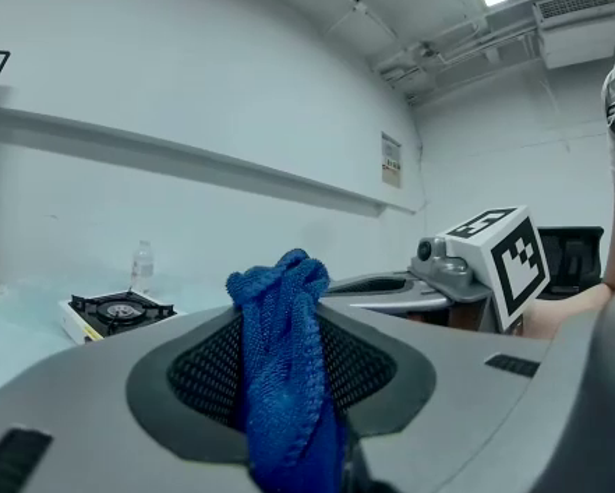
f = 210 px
| the blue cloth at pixel (282, 377) z distance from camera | 97 millimeters |
| the point at (311, 211) camera range | 1676 millimeters |
| measured depth of the point at (87, 312) | 345 millimeters |
| range the blue cloth at pixel (282, 377) to the point at (409, 292) | 110 millimeters |
